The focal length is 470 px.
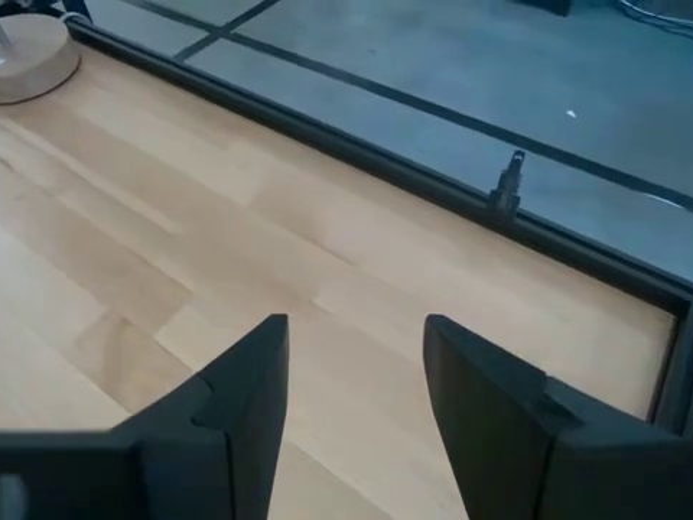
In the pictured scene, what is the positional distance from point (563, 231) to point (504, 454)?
364mm

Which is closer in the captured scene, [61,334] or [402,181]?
[61,334]

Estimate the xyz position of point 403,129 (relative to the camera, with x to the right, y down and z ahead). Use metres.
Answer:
(0.223, -0.521, 1.889)

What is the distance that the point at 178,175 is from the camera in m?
0.444

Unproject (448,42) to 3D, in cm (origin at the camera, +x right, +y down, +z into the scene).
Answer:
(48.8, -105.2, 230.2)

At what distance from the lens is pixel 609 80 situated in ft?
7.113

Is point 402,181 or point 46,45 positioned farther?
point 46,45

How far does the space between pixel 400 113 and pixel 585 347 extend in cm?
173.1

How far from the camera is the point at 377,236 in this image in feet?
1.339

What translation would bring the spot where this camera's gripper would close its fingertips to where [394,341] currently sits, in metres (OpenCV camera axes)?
(0.031, 0.041, 0.240)

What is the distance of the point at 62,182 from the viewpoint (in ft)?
1.419

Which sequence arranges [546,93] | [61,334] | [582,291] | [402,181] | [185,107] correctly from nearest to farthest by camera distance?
[61,334] → [582,291] → [402,181] → [185,107] → [546,93]

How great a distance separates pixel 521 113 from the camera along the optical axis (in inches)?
78.37

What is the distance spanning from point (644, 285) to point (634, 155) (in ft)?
5.831

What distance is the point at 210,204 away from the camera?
42.2 cm

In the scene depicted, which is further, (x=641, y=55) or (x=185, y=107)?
(x=641, y=55)

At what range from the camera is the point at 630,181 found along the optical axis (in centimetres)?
178.0

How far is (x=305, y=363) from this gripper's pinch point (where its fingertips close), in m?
0.236

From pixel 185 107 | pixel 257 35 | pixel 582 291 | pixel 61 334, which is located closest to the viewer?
pixel 61 334

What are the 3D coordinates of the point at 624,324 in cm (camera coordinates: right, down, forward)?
(21.0, 4.9, 36.8)

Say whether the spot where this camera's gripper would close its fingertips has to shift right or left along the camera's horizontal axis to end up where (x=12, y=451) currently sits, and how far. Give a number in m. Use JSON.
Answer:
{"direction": "left", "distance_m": 0.028}

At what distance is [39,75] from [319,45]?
1.930 meters

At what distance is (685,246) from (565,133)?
609 millimetres

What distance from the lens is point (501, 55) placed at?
7.382 ft

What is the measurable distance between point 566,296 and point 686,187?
5.823 feet

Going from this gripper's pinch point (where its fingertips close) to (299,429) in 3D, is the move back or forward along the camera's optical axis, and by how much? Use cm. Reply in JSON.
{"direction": "forward", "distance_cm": 19.9}

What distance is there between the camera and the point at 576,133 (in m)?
1.929
